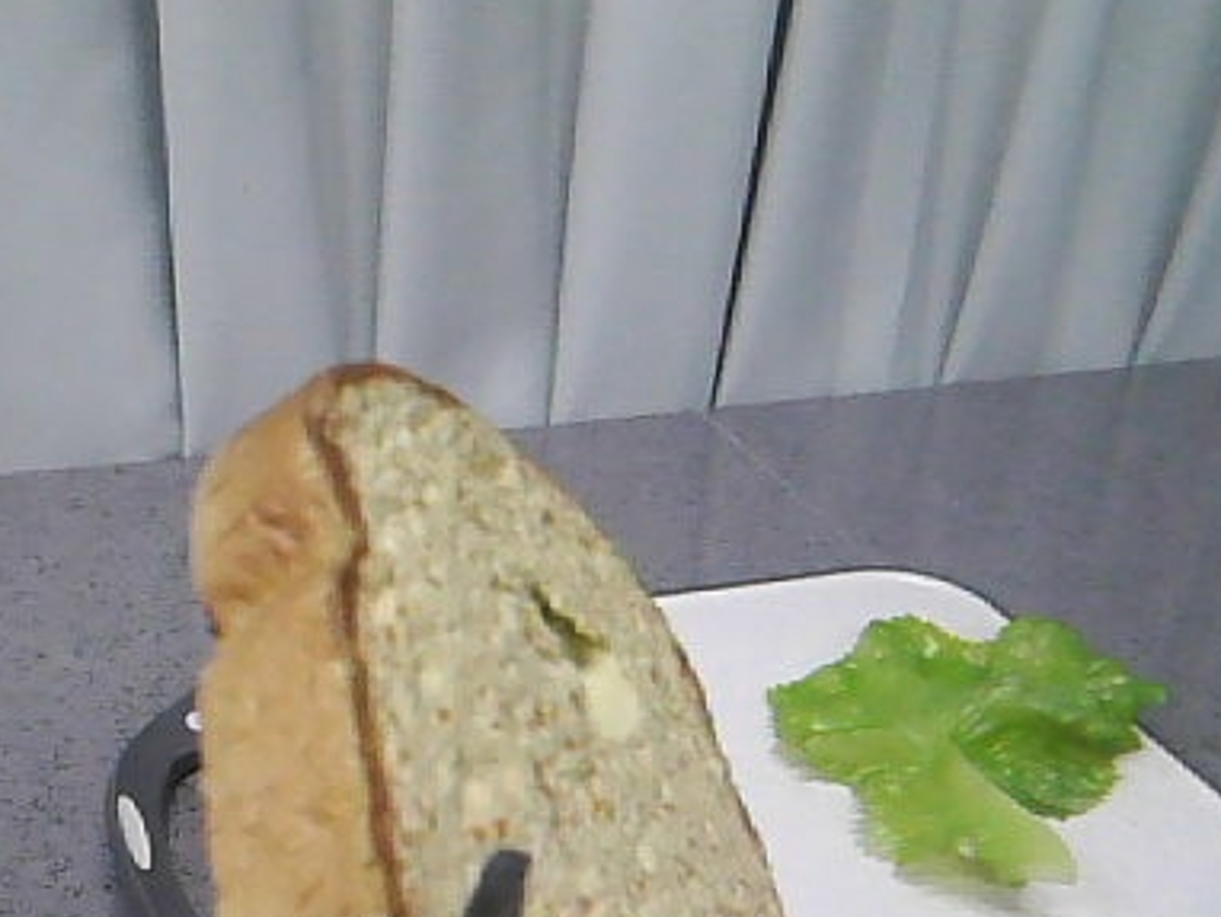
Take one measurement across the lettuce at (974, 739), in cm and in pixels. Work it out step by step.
True span ≈ 10.5 cm
Endpoints: (826, 666), (1097, 801)
Apparent span = √((1097 - 826)² + (801 - 666)²) = 303 px
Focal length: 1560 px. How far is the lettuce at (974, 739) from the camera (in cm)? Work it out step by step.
Depth = focal length × true span / apparent span = 1560 × 10.5 / 303 = 54.1 cm
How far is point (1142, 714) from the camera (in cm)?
59.6
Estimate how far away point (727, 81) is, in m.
0.733
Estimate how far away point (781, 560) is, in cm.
68.7
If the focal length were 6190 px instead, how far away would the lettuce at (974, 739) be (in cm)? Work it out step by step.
Depth = focal length × true span / apparent span = 6190 × 10.5 / 303 = 214.5 cm
